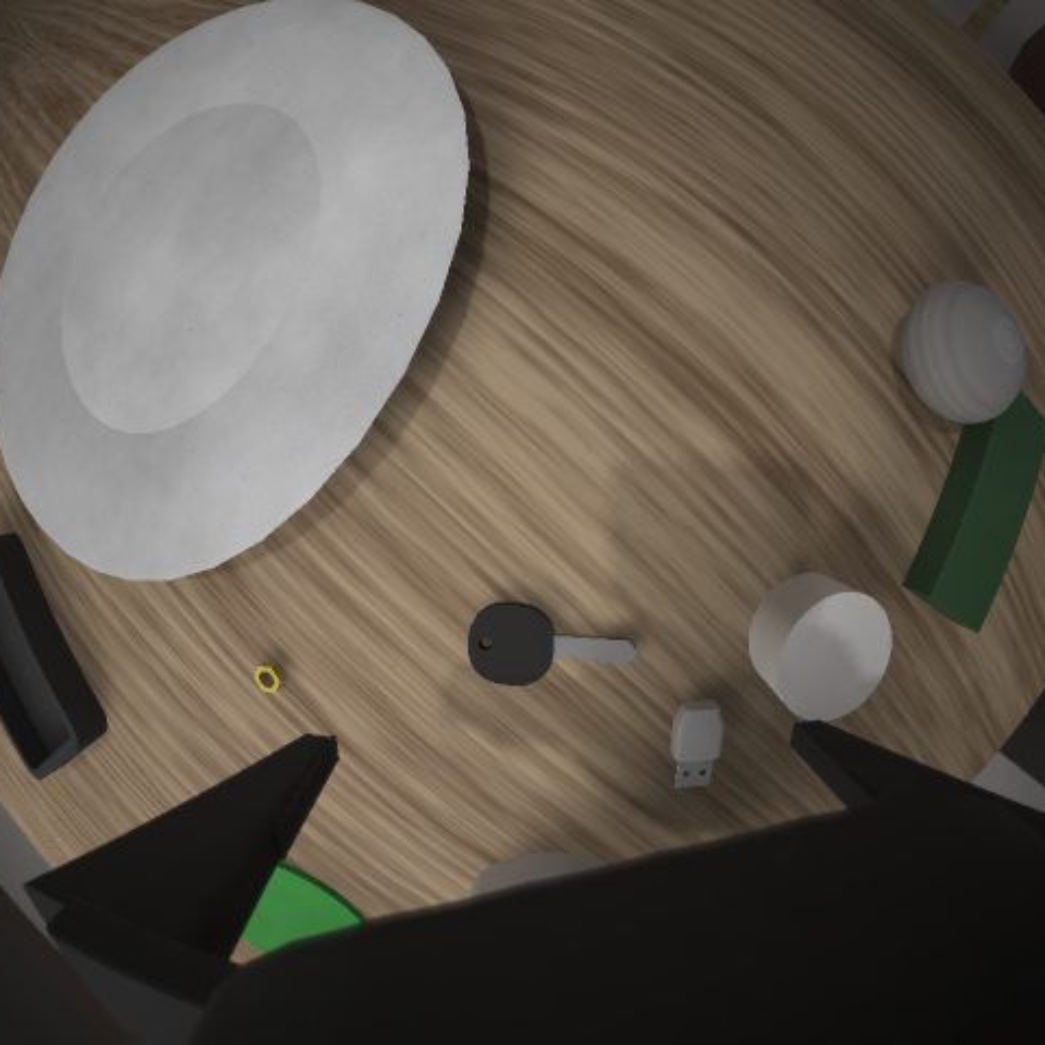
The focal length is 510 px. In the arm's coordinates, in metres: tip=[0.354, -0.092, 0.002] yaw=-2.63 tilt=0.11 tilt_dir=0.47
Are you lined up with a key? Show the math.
Key: pixel (532, 645)
Going straight down, the gripper lands at: (573, 637)
Error right in the image ≈ -0.012 m
Error up in the image ≈ -0.003 m
Image right, in the arm's axes = (cos(yaw), sin(yaw)) = (cos(-2.63), sin(-2.63)) = (-0.872, -0.490)
Image up, in the arm's axes = (-sin(yaw), cos(yaw)) = (0.490, -0.872)
Move = error right · image right + error up · image up = -0.012 · (-0.872, -0.490) + (-0.003) · (0.490, -0.872) = (0.009, 0.008) m
Goal = tip + move = (0.354, -0.092) + (0.009, 0.008) = (0.363, -0.084) m
Length of the move = √(0.009² + 0.008²) = 0.012 m
Lined up (within 0.02 m)? 0.012 < 0.02, so yes
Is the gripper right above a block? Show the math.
Block: pixel (980, 514)
Going straight down, the gripper lands at: (573, 637)
Error right in the image ≈ 0.133 m
Error up in the image ≈ 0.040 m
Image right, in the arm's axes = (cos(yaw), sin(yaw)) = (cos(-2.63), sin(-2.63)) = (-0.872, -0.490)
Image up, in the arm's axes = (-sin(yaw), cos(yaw)) = (0.490, -0.872)
Move = error right · image right + error up · image up = 0.133 · (-0.872, -0.490) + 0.040 · (0.490, -0.872) = (-0.096, -0.100) m
Goal = tip + move = (0.354, -0.092) + (-0.096, -0.100) = (0.258, -0.192) m
Length of the move = √((-0.096)² + (-0.100)²) = 0.139 m
Lined up (within 0.02 m)? 0.139 ≥ 0.02, so no
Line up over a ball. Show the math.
Ball: pixel (963, 351)
Going straight down, the gripper lands at: (573, 637)
Error right in the image ≈ 0.104 m
Error up in the image ≈ 0.084 m
Image right, in the arm's axes = (cos(yaw), sin(yaw)) = (cos(-2.63), sin(-2.63)) = (-0.872, -0.490)
Image up, in the arm's axes = (-sin(yaw), cos(yaw)) = (0.490, -0.872)
Move = error right · image right + error up · image up = 0.104 · (-0.872, -0.490) + 0.084 · (0.490, -0.872) = (-0.050, -0.124) m
Goal = tip + move = (0.354, -0.092) + (-0.050, -0.124) = (0.304, -0.216) m
Length of the move = √((-0.050)² + (-0.124)²) = 0.134 m
Lined up already (within 0.02 m)? 0.134 ≥ 0.02, so no
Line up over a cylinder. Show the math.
Cylinder: pixel (819, 645)
Going straight down, the gripper lands at: (573, 637)
Error right in the image ≈ 0.067 m
Error up in the image ≈ 0.005 m
Image right, in the arm's axes = (cos(yaw), sin(yaw)) = (cos(-2.63), sin(-2.63)) = (-0.872, -0.490)
Image up, in the arm's axes = (-sin(yaw), cos(yaw)) = (0.490, -0.872)
Move = error right · image right + error up · image up = 0.067 · (-0.872, -0.490) + 0.005 · (0.490, -0.872) = (-0.056, -0.037) m
Goal = tip + move = (0.354, -0.092) + (-0.056, -0.037) = (0.298, -0.129) m
Length of the move = √((-0.056)² + (-0.037)²) = 0.067 m
Lined up already (within 0.02 m)? 0.067 ≥ 0.02, so no
